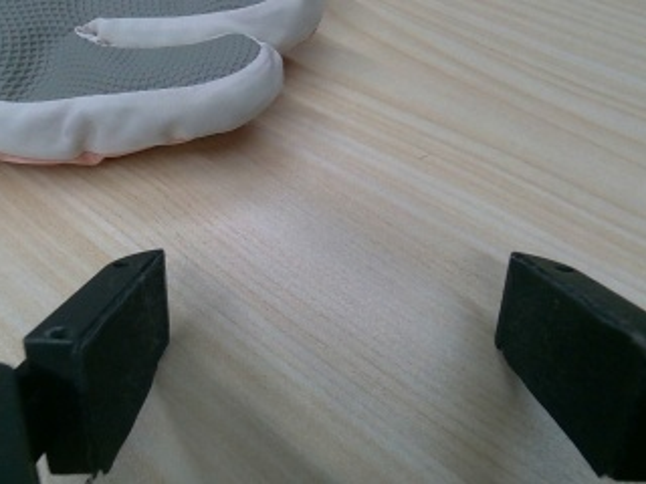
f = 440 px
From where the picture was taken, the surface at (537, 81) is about 15.5 cm away.
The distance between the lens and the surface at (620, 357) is 6.6 cm.
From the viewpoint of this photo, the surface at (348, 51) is 15.8 cm away.
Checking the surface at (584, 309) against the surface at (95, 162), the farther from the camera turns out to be the surface at (95, 162).
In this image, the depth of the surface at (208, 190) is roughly 12.6 cm.
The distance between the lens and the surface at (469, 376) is 10.5 cm.
